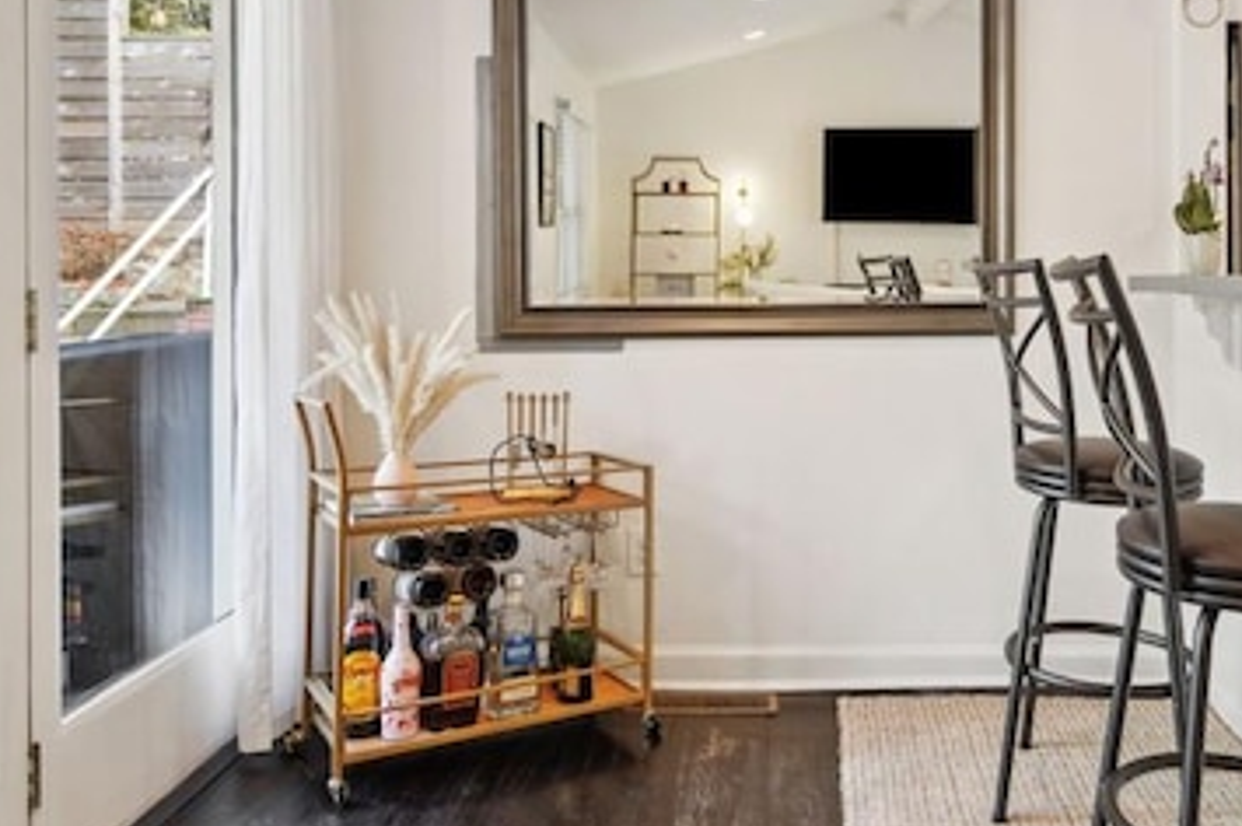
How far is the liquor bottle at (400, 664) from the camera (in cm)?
245.9
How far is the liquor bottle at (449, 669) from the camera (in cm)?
252.1
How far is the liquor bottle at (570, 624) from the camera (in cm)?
268.8
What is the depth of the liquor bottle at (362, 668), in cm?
246.3
